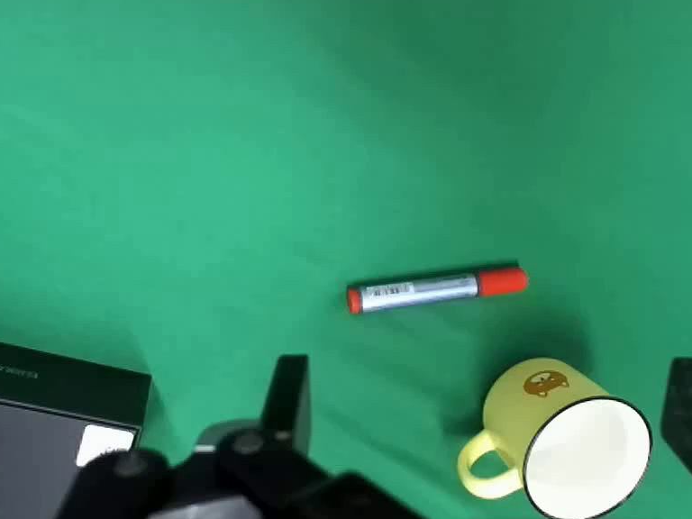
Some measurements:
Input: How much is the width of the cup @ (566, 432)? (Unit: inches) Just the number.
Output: 4.5
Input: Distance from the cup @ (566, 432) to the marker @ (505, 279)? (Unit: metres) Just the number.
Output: 0.111
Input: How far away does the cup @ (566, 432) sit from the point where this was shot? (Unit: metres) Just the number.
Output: 0.440
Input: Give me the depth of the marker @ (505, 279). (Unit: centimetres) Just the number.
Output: 46.4
